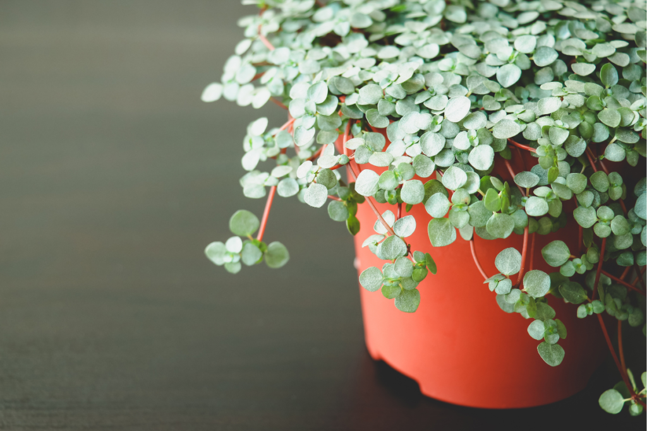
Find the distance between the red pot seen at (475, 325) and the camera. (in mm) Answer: 349 mm or so.
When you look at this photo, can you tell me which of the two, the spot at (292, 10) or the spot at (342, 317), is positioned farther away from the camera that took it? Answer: The spot at (342, 317) is further.
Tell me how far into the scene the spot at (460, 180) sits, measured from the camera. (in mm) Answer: 284 mm or so.
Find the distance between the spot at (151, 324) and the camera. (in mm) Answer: Approximately 435 mm.
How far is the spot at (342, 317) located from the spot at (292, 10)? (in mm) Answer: They're about 160 mm apart.
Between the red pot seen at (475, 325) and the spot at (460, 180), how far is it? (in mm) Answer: Close to 87 mm.
